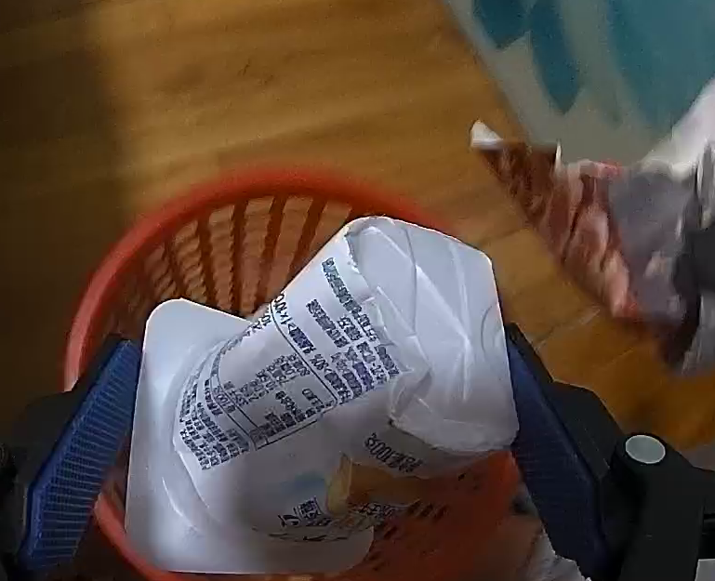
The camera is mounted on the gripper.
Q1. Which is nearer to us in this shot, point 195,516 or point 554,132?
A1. Point 195,516

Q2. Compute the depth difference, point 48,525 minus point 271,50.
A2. -589 millimetres

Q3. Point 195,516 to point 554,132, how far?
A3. 663 millimetres

